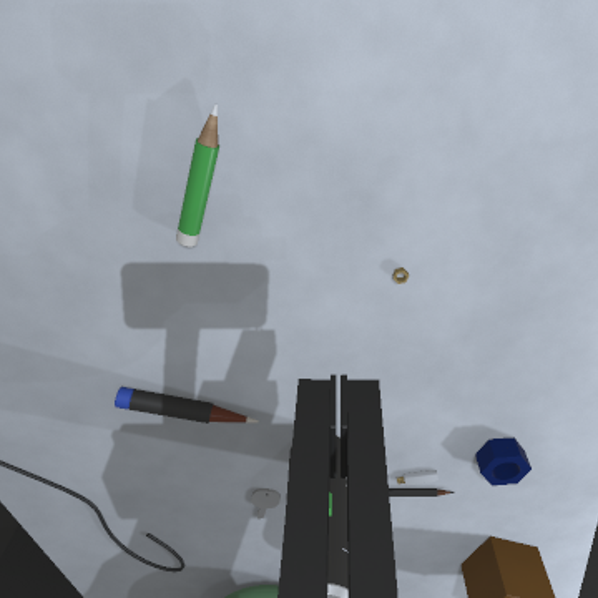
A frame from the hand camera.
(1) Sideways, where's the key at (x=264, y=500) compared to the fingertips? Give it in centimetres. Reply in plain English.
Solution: Centering the tool tip on the key at (x=264, y=500) calls for a sideways translation of 7.1 cm to the left.
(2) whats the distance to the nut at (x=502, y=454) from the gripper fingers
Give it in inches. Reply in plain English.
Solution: From the end effector fingertips to the nut at (x=502, y=454) it is 14.3 in.
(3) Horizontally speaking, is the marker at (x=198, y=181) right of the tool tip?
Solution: No.
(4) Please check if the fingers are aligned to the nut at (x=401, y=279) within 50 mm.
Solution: No.
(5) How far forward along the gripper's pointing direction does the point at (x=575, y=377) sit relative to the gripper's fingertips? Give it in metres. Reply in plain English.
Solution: Moving straight along its axis, the tool tip reaches the level of the point at (x=575, y=377) after 0.216 m.
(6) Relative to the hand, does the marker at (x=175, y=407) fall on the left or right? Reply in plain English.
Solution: From the hand's current position, the marker at (x=175, y=407) is to the left.
